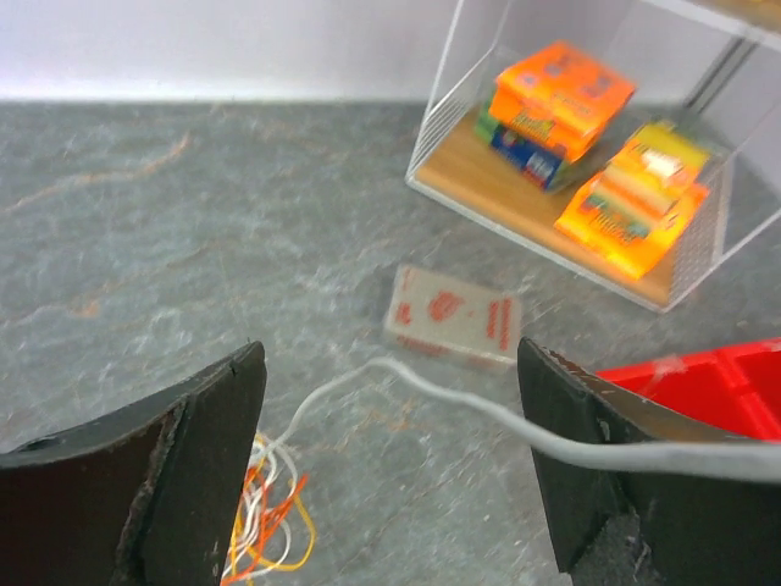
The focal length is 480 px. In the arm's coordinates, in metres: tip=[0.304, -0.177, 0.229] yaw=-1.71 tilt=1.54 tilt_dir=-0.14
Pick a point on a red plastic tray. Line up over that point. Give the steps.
Red plastic tray: pixel (725, 387)
Where the gripper would land: (334, 522)
Offset right in the image ≈ 0.271 m
Offset up in the image ≈ 0.082 m
Image right, in the arm's axes = (cos(yaw), sin(yaw)) = (cos(-1.71), sin(-1.71)) = (-0.139, -0.990)
Image up, in the arm's axes = (-sin(yaw), cos(yaw)) = (0.990, -0.139)
Move = offset right × image right + offset up × image up = 0.271 × (-0.139, -0.990) + 0.082 × (0.990, -0.139) = (0.044, -0.280) m
Goal = tip + move = (0.304, -0.177) + (0.044, -0.280) = (0.348, -0.457) m
Distance to move = √(0.044² + (-0.280)²) = 0.283 m
Lined up to begin with (within 0.02 m)? 0.283 ≥ 0.02, so no
